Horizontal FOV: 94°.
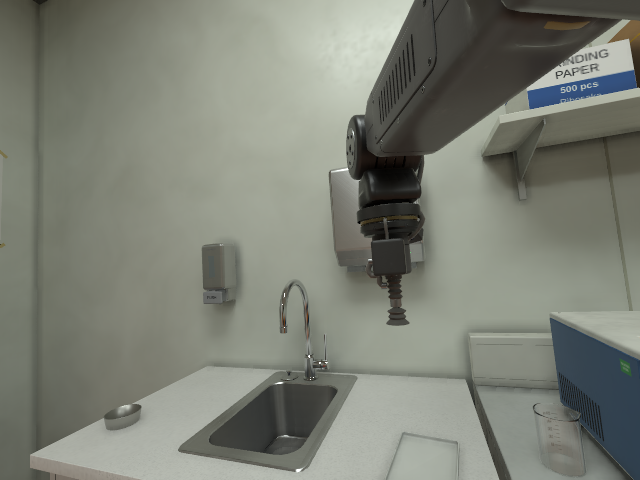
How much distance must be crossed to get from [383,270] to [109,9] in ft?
7.283

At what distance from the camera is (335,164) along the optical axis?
115.8 cm

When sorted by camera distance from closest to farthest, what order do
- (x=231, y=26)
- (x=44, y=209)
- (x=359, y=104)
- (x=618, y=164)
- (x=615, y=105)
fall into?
(x=615, y=105), (x=618, y=164), (x=359, y=104), (x=231, y=26), (x=44, y=209)

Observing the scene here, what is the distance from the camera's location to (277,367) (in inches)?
46.90

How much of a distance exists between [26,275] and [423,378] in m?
2.102

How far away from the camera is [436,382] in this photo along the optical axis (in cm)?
96.3

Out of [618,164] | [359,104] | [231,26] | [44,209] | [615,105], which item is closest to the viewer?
[615,105]

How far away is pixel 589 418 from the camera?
608mm

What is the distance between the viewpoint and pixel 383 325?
1066 millimetres

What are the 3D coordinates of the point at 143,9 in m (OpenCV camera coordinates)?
(-0.913, -1.192, 1.550)

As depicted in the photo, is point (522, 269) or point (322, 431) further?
point (522, 269)

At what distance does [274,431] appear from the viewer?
101.0cm

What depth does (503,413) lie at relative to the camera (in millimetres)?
750

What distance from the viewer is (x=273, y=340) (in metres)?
1.203

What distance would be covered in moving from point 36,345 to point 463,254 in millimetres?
2240

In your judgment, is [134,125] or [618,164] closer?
[618,164]

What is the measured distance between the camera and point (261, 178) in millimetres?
1263

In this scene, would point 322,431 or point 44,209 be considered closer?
point 322,431

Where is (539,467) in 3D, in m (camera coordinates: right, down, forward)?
(0.407, 0.422, 0.556)

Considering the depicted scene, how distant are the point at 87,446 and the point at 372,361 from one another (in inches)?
32.77

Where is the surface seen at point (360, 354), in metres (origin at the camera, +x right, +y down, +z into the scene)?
(0.147, 0.415, 1.087)

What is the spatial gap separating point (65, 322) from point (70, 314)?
58 mm

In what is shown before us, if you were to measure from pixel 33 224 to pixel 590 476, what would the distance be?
248.0 centimetres
